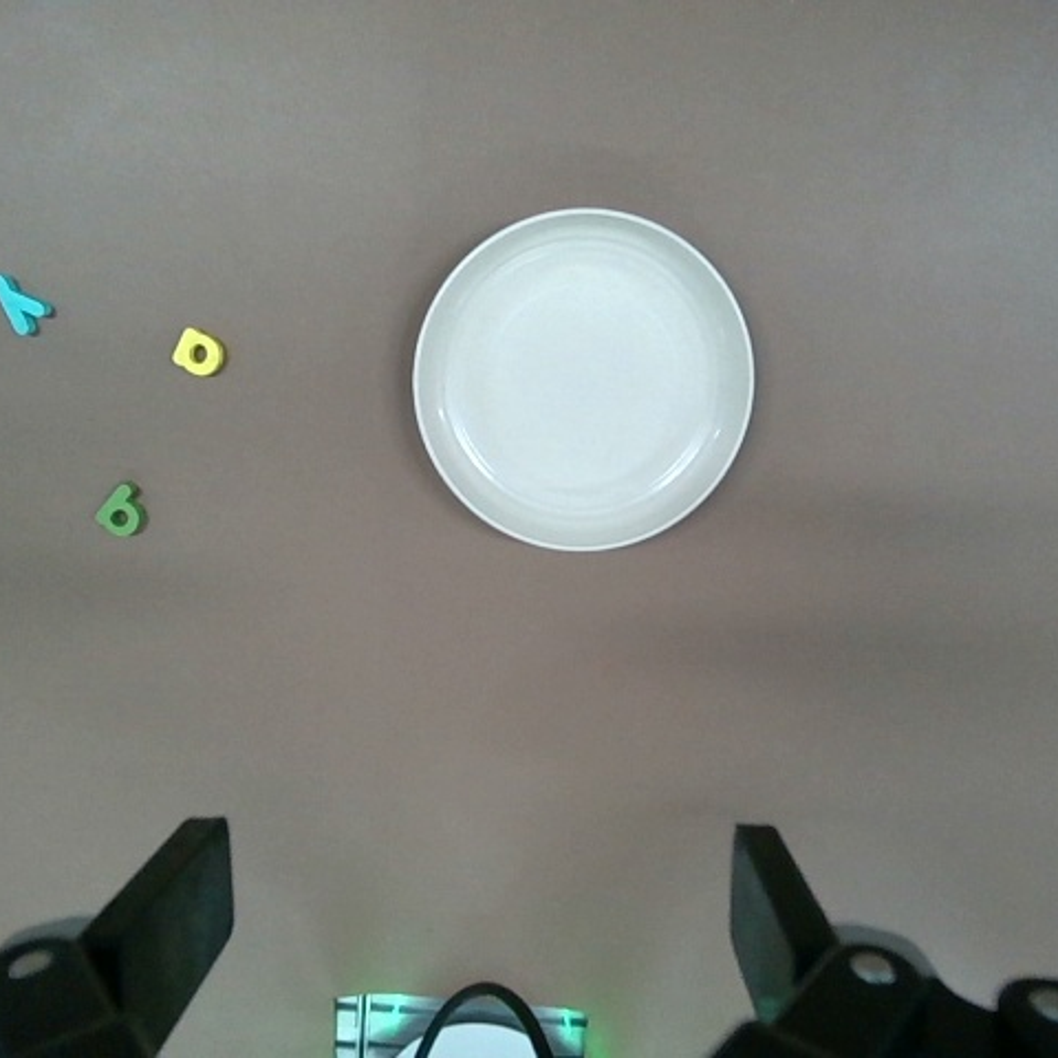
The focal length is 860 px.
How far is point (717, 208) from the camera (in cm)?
49.1
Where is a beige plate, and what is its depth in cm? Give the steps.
Position in the image: (585, 380)
Endpoints: (584, 210), (584, 552)
Apparent size = 552 - 210 = 342 px
Real size ≈ 20.0 cm
Depth = focal length · real size / apparent size = 860 · 20.0 / 342 = 50.3 cm
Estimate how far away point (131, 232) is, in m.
0.491
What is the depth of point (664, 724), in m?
0.589
